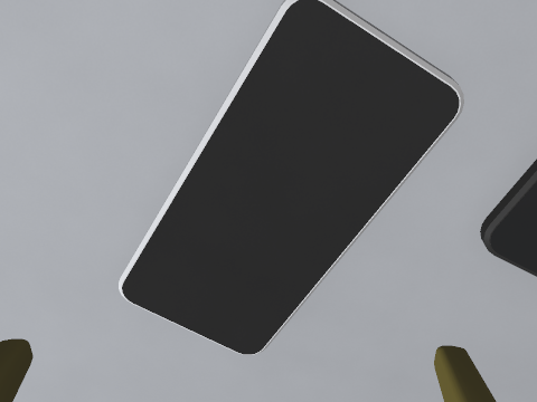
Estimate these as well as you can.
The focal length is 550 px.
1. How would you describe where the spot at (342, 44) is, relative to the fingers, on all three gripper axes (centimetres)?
3.0 right, 4.7 up and 9.1 forward
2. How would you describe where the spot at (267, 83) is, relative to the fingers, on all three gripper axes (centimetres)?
0.6 right, 3.3 up and 9.2 forward
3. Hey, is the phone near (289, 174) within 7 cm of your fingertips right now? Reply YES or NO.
NO
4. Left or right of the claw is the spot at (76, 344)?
left
